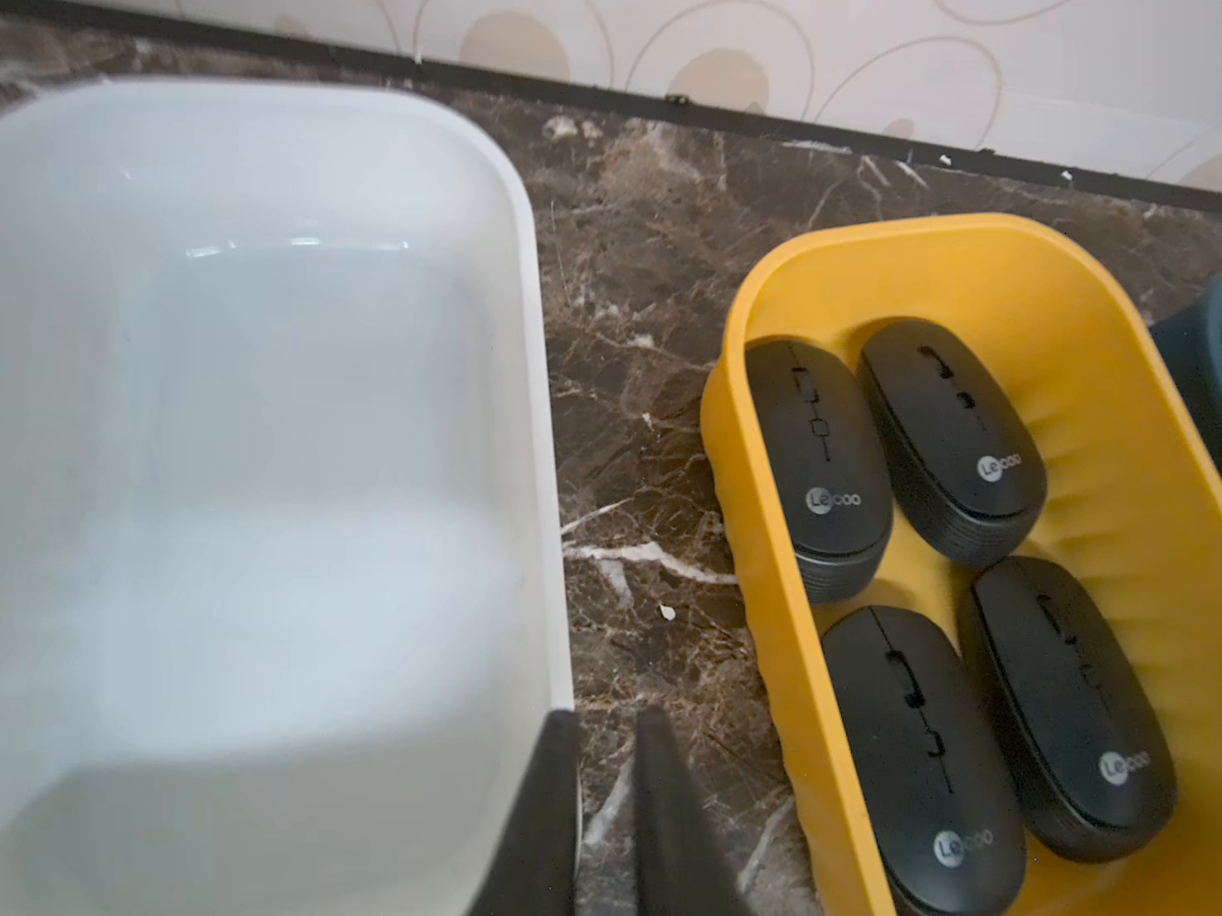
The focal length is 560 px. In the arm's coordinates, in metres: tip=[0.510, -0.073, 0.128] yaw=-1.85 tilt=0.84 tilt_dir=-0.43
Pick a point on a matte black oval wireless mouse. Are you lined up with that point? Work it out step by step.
Matte black oval wireless mouse: pixel (823, 443)
Going straight down, the gripper lands at: (551, 691)
Error right in the picture ≈ 0.095 m
Error up in the picture ≈ 0.079 m
Picture right, in the arm's axes = (cos(yaw), sin(yaw)) = (cos(-1.85), sin(-1.85)) = (-0.276, -0.961)
Picture up, in the arm's axes = (-sin(yaw), cos(yaw)) = (0.961, -0.276)
Move = error right · picture right + error up · picture up = 0.095 · (-0.276, -0.961) + 0.079 · (0.961, -0.276) = (0.050, -0.113) m
New position = tip + move = (0.510, -0.073) + (0.050, -0.113) = (0.560, -0.186) m
Distance to move = √(0.050² + (-0.113)²) = 0.124 m
Lined up (within 0.02 m)? 0.124 ≥ 0.02, so no
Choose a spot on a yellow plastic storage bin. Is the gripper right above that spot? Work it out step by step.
Yellow plastic storage bin: pixel (1194, 578)
Going straight down, the gripper lands at: (551, 691)
Error right in the picture ≈ 0.217 m
Error up in the picture ≈ 0.034 m
Picture right, in the arm's axes = (cos(yaw), sin(yaw)) = (cos(-1.85), sin(-1.85)) = (-0.276, -0.961)
Picture up, in the arm's axes = (-sin(yaw), cos(yaw)) = (0.961, -0.276)
Move = error right · picture right + error up · picture up = 0.217 · (-0.276, -0.961) + 0.034 · (0.961, -0.276) = (-0.027, -0.218) m
New position = tip + move = (0.510, -0.073) + (-0.027, -0.218) = (0.483, -0.291) m
Distance to move = √((-0.027)² + (-0.218)²) = 0.220 m
Lined up (within 0.02 m)? 0.220 ≥ 0.02, so no
